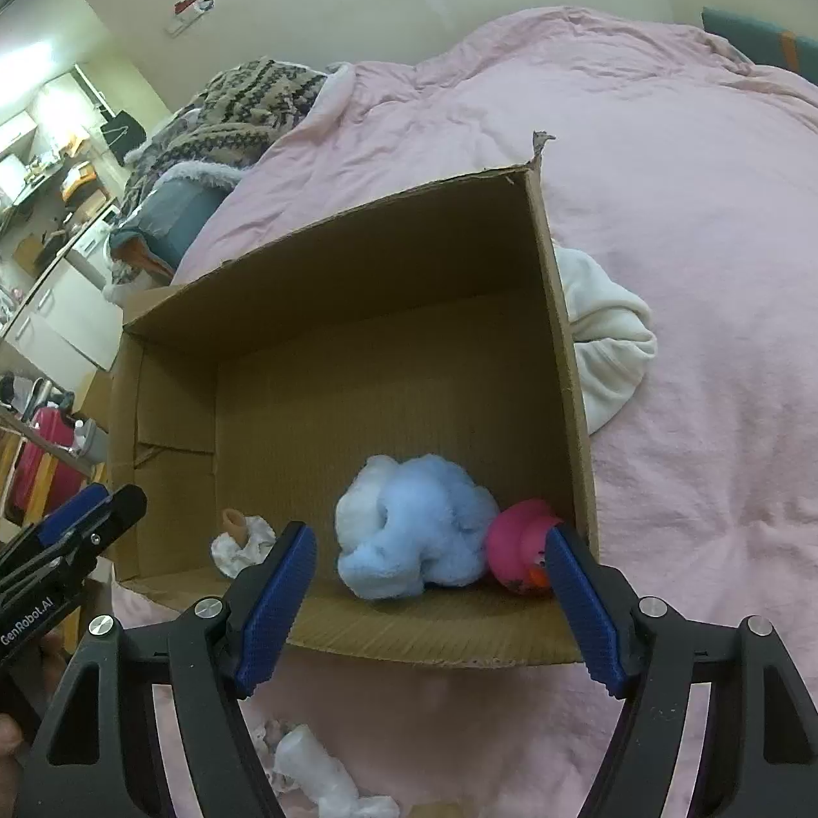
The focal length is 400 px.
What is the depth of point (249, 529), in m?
0.248
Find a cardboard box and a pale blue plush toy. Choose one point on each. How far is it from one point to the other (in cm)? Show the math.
Cardboard box: at (405, 324), depth ≈ 25.4 cm
Pale blue plush toy: at (412, 522), depth ≈ 17.2 cm
Difference in the image plane ≈ 11.0 cm
Depth difference = 25.4 - 17.2 = 8.2 cm
Straight-line distance = sqrt(difference in the image plane^2 + depth difference^2) = sqrt(11.0^2 + 8.2^2) = 13.7 cm
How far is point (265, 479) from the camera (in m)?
0.275
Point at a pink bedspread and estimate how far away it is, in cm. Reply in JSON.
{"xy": [735, 479], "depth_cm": 18.2}
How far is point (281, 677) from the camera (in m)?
0.210
